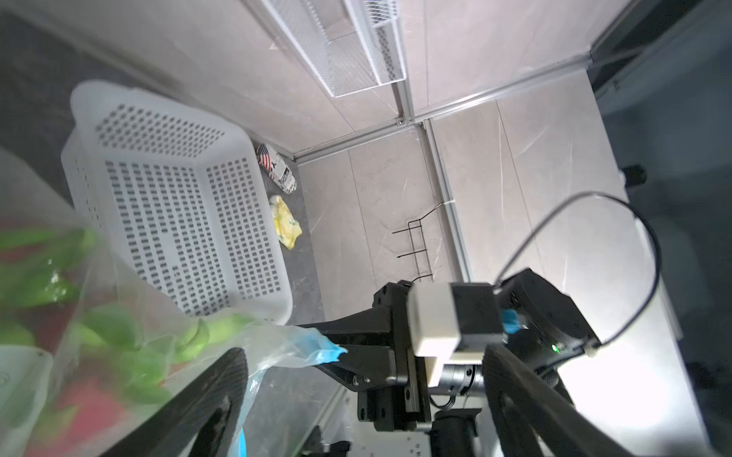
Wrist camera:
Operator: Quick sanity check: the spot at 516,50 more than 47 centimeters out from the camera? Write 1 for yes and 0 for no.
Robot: 1
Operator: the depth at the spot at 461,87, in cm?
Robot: ~77.1 centimeters.
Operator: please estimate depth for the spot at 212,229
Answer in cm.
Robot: ~47.6 centimeters.
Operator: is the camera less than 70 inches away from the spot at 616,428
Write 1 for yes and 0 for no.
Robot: 1
